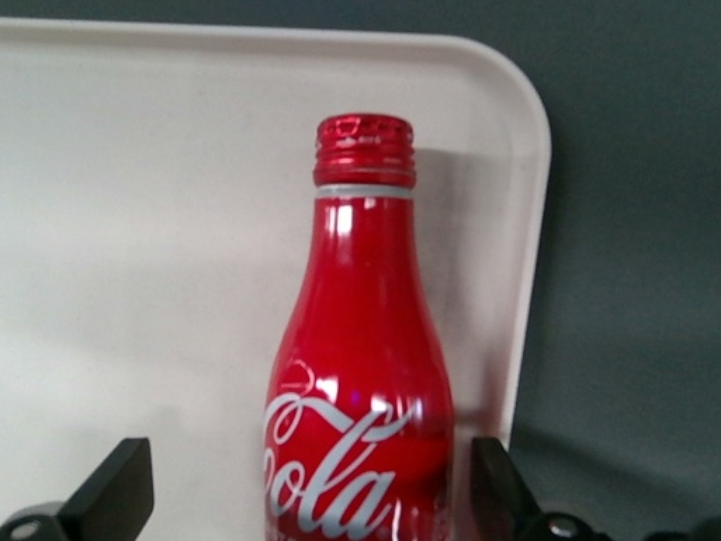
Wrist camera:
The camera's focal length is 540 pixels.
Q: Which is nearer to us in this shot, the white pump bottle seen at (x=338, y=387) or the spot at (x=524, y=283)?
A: Can't see any white pump bottle
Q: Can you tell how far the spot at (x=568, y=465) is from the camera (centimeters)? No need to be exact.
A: 18
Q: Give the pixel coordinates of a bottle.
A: (x=361, y=430)
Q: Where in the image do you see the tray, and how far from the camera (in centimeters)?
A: (x=96, y=205), 20 cm
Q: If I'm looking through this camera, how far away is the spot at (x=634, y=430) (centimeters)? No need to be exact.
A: 17
